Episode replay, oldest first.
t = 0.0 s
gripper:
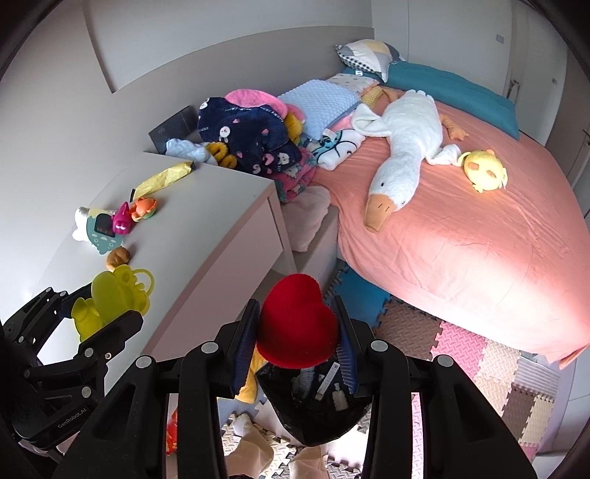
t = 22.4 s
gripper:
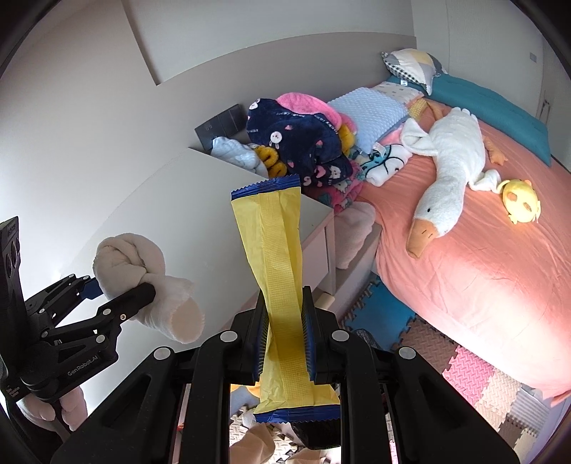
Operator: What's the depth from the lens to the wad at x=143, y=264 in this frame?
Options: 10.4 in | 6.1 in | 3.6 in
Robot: 6.1 in
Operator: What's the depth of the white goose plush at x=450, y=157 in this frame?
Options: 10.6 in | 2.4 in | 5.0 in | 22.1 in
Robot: 22.1 in
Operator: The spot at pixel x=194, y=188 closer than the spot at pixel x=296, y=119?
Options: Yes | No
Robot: Yes
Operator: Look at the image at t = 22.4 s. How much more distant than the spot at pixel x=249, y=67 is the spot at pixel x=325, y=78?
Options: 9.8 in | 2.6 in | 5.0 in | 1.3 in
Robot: 9.8 in
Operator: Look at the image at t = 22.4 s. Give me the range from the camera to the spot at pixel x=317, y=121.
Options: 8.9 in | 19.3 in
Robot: 19.3 in
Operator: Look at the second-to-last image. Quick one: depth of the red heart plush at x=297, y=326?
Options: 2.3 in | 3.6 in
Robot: 3.6 in
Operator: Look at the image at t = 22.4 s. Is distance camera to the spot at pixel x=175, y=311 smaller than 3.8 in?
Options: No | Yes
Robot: No
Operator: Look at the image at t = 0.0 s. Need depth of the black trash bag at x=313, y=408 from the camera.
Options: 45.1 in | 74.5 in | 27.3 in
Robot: 27.3 in
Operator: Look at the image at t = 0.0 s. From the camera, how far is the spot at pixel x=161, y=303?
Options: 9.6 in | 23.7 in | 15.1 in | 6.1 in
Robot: 9.6 in
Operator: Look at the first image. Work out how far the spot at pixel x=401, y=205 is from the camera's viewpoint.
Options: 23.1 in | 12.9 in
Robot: 23.1 in
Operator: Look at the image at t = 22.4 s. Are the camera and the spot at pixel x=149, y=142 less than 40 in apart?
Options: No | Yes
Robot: Yes
